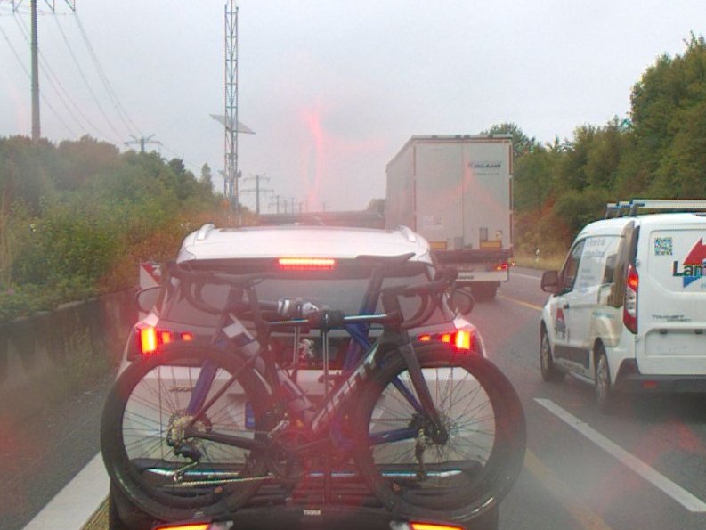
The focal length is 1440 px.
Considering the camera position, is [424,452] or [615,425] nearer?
[424,452]

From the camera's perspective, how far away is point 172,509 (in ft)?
18.2

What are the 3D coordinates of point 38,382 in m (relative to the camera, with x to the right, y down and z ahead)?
(-2.78, 0.99, 12.74)

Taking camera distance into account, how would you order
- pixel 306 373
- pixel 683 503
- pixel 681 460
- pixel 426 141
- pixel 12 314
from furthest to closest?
1. pixel 426 141
2. pixel 12 314
3. pixel 681 460
4. pixel 683 503
5. pixel 306 373

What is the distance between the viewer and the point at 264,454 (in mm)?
6037

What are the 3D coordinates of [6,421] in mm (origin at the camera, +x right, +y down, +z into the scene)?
(-2470, 1065, 10249)

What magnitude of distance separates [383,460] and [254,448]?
720 millimetres

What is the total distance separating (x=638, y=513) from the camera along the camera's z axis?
325 inches

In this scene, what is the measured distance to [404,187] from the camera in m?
40.2

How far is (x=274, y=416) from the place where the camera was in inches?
227

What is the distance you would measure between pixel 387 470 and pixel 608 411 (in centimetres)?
749

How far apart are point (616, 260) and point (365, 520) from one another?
27.3 feet

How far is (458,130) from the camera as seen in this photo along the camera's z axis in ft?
118

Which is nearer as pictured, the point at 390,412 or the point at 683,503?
the point at 390,412

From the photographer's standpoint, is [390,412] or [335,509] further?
[390,412]

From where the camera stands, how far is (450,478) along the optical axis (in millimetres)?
5539

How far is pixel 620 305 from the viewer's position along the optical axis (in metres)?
12.6

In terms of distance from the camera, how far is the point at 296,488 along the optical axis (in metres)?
5.80

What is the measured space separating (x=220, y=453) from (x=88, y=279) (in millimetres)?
11878

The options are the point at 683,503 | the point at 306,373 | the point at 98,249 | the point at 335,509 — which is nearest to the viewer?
the point at 335,509

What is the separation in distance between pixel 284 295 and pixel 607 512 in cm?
286

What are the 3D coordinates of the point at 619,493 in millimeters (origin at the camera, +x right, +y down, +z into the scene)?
(1641, 1338, 8901)

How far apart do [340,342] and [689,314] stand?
6.70m
